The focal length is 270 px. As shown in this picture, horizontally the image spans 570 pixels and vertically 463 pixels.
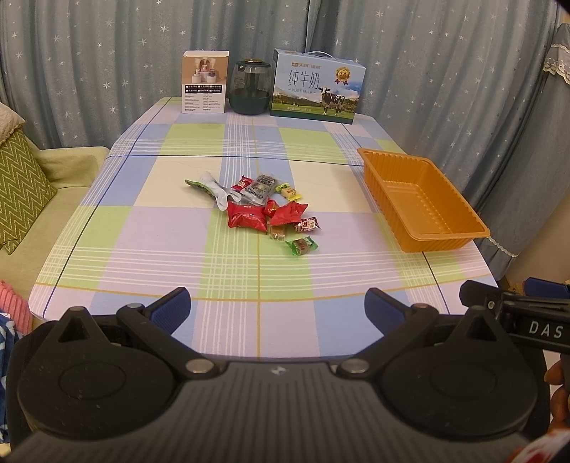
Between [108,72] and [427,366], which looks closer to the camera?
[427,366]

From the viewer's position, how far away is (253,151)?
595mm

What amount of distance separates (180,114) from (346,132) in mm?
506

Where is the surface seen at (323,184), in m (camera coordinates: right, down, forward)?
(0.094, -0.084, 0.534)

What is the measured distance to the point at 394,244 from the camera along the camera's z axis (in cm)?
43.4

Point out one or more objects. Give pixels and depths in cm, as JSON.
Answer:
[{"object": "snacks", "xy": [265, 210], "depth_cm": 41.7}, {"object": "yellow-wrapped sweet", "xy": [289, 192], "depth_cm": 48.3}, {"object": "smaller red pouch", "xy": [289, 213], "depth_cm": 40.0}, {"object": "large red packet", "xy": [246, 217], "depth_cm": 40.0}, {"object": "bench", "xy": [228, 320], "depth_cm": 30.1}, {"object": "green-wrapped sweet", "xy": [301, 245], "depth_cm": 38.6}]

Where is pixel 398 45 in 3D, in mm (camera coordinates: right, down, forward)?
(466, -699, 777)

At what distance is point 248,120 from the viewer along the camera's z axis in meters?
0.725

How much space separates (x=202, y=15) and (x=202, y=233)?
810mm

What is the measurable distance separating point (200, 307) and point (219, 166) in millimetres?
318

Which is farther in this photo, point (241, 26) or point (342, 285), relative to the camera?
point (241, 26)

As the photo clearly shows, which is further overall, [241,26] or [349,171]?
[241,26]

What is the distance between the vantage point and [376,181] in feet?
1.610

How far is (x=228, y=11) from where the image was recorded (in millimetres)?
689

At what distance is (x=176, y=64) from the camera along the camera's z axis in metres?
0.798

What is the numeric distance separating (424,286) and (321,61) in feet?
2.157

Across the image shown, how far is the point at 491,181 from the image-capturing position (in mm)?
1186

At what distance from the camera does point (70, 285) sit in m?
0.285
